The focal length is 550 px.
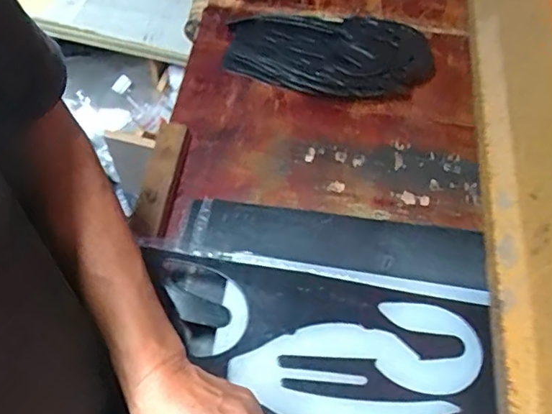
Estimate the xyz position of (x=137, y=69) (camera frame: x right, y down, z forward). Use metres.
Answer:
(-0.257, -0.256, 1.036)

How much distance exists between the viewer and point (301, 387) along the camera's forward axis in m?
0.502

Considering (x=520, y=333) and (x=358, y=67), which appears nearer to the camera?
(x=520, y=333)

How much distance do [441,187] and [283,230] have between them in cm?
20.2

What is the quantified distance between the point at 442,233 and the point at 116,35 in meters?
0.694

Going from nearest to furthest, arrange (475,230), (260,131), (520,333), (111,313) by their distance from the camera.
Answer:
1. (111,313)
2. (520,333)
3. (475,230)
4. (260,131)

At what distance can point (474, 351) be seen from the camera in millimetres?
520

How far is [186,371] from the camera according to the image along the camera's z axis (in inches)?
17.01

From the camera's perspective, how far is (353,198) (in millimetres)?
650

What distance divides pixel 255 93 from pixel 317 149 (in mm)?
124

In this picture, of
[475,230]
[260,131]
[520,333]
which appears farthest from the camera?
[260,131]

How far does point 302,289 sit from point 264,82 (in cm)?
31.2

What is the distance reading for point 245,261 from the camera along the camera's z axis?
56.5cm

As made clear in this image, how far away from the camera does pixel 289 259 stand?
56.5 centimetres

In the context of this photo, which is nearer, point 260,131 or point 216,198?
point 216,198

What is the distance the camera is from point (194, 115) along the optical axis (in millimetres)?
716

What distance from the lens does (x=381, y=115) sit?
71.4cm

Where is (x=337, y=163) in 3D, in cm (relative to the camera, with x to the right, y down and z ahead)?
(7.5, -5.3, 67.7)

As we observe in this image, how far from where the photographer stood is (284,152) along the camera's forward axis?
0.687 meters

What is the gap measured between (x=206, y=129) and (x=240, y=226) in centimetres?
15.8

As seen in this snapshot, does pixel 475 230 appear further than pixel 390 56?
No

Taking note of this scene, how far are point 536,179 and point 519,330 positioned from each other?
0.448ft

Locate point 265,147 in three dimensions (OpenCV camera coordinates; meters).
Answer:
(-0.013, -0.074, 0.692)
